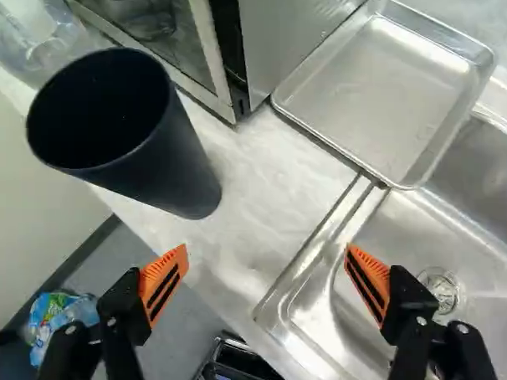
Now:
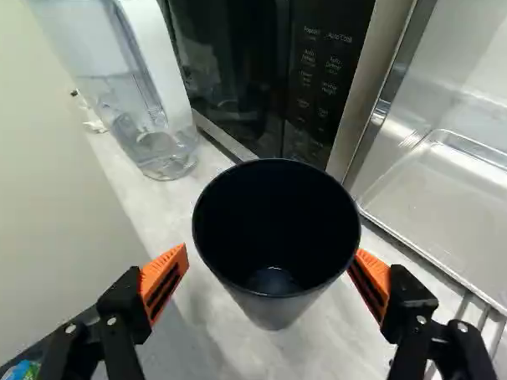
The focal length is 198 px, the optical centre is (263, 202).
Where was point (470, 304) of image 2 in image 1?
[362, 177]
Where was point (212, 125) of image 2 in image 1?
[108, 25]
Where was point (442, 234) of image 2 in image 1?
[352, 120]
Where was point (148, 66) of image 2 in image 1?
out of view
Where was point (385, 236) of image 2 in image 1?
[302, 131]
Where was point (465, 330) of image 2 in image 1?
on the gripper
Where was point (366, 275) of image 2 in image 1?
on the gripper
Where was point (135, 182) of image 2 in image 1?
hidden
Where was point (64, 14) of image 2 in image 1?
out of view
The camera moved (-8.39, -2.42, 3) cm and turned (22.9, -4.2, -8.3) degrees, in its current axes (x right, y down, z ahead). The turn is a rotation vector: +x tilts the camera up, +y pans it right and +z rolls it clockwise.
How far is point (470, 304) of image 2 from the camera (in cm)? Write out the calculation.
In image 1: (362, 177)
Lens distortion: too large to triangulate
Depth ≈ 21.0 cm
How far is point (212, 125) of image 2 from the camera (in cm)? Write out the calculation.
In image 1: (108, 25)
Lens distortion: too large to triangulate
Depth ≈ 34.7 cm
